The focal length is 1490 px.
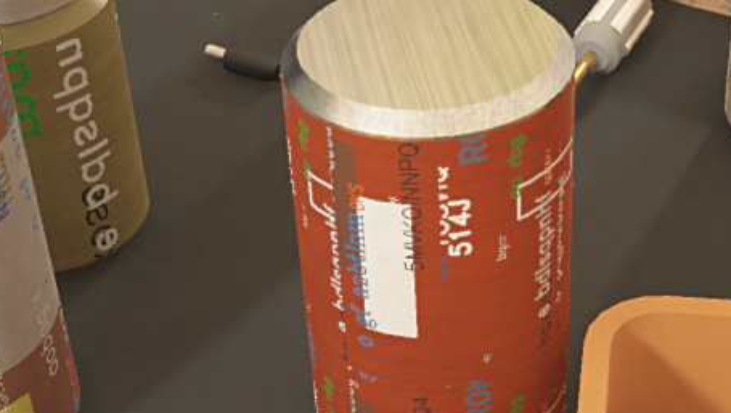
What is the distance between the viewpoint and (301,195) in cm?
33.8

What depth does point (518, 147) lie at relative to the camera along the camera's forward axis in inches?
12.33

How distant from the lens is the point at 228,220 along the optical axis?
48.6cm

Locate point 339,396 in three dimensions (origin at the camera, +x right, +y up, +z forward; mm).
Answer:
(-6, -46, 364)

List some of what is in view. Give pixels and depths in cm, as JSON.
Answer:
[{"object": "plug", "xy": [246, 61], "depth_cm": 55.0}, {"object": "screwdriver", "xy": [611, 29], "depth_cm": 53.5}, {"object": "can", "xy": [434, 238], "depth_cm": 32.1}]

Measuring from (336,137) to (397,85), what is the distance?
0.056 ft

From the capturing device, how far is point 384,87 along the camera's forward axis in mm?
315

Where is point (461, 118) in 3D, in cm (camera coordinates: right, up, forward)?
(2.0, 1.8, 30.6)

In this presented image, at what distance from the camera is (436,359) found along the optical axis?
341 millimetres

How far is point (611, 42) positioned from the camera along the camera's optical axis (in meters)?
0.532

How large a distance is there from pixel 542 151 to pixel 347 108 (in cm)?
4.3

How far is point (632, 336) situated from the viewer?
366 millimetres

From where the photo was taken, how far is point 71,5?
0.424 meters
